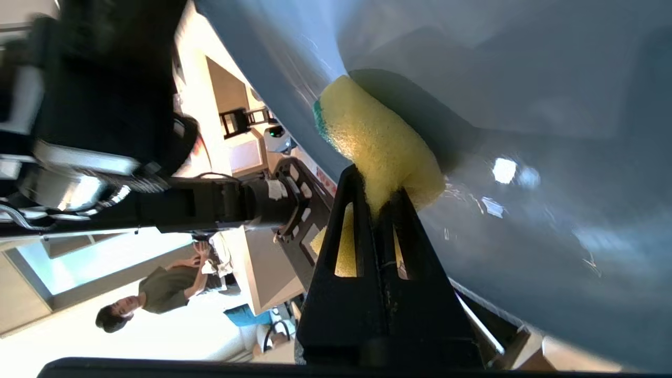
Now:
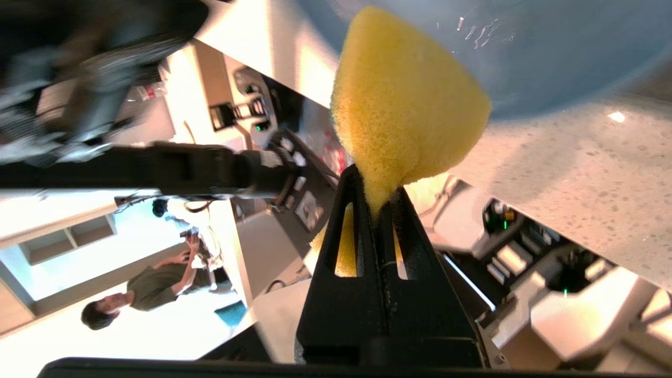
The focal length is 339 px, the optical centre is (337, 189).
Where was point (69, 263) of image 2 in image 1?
[86, 258]
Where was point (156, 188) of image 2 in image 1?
[155, 227]
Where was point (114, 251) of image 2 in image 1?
[129, 248]
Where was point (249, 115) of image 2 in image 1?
[263, 121]
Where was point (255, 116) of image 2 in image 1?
[269, 122]
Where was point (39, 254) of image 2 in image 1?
[59, 247]
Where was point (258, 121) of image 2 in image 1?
[272, 126]
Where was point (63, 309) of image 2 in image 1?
[79, 305]
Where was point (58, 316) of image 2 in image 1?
[73, 312]
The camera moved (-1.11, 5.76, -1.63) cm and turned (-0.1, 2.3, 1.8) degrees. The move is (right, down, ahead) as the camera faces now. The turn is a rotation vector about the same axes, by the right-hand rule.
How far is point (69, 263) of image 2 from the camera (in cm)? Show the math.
Same point in image 1: (86, 258)
Lens distortion: small
Corrected for the turn = (86, 258) rotated by (0.1, -2.3, -1.8) degrees = (67, 268)
Shift in y = 268 − 263 = 5 px, too small to triangulate
Estimated depth ≈ 446.0 cm
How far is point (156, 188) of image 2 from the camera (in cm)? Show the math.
Same point in image 1: (155, 227)
Lens distortion: small
Corrected for the turn = (155, 227) rotated by (0.1, -2.3, -1.8) degrees = (138, 233)
Shift in y = 233 − 188 = 45 px
Pixels from centre = 233 − 189 = 44 px
Depth = (focal length × move down − pixels from centre × move ahead) ÷ shift = (339 × 5.76 − 44 × (-1.63)) ÷ 45 = (1952.64 − (-71.72)) ÷ 45 = 2024.36 ÷ 45 = 45.0 cm
